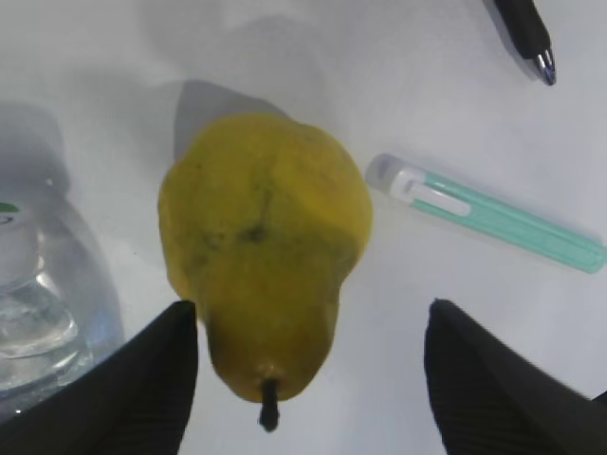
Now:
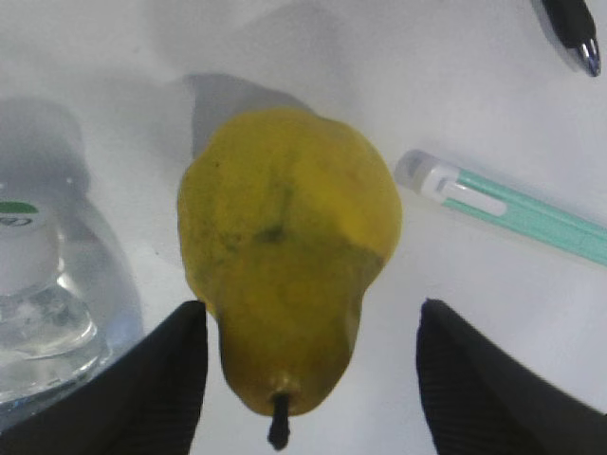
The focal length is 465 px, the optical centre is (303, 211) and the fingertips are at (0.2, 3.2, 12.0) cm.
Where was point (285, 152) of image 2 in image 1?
[264, 155]
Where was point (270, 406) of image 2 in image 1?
[259, 392]
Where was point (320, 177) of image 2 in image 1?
[297, 179]
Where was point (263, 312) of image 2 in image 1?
[247, 305]
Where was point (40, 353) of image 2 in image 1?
[18, 352]
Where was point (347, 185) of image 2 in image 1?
[323, 186]
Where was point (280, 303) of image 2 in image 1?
[263, 296]
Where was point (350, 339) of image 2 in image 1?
[330, 328]
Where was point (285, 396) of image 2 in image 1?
[272, 382]
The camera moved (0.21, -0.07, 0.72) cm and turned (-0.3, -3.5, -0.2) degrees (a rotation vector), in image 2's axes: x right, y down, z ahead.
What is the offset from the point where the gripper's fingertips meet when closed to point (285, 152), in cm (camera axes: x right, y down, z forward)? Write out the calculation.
Same point in image 1: (264, 155)
Lens distortion: small
Without the rotation = (264, 155) rotated by (0.3, 3.5, 0.2) degrees = (293, 153)
Disparity in x = 293 - 285 = 8 px, too small to triangulate
Depth ≈ 11.9 cm
Right of the camera = (x - centre x) · depth / focal length = (285 - 303) · 11.9 / 465 = -0.5 cm
Down from the camera = (y - centre y) · depth / focal length = (152 - 211) · 11.9 / 465 = -1.5 cm
Offset = (right, down, depth) - fingertips = (-0.5, -1.5, 11.9) - (0.2, 3.2, 12.0) = (-0.7, -4.7, -0.1) cm
Would the fingertips close on that exact spot? no
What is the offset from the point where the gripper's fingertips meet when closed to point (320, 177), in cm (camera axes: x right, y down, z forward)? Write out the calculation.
Same point in image 1: (297, 179)
Lens distortion: small
Without the rotation = (297, 179) rotated by (0.3, 3.5, 0.2) degrees = (326, 177)
Disparity in x = 326 - 320 = 6 px, too small to triangulate
Depth ≈ 11.7 cm
Right of the camera = (x - centre x) · depth / focal length = (320 - 303) · 11.7 / 465 = 0.4 cm
Down from the camera = (y - centre y) · depth / focal length = (177 - 211) · 11.7 / 465 = -0.9 cm
Offset = (right, down, depth) - fingertips = (0.4, -0.9, 11.7) - (0.2, 3.2, 12.0) = (0.2, -4.1, -0.3) cm
Would the fingertips close on that exact spot? no
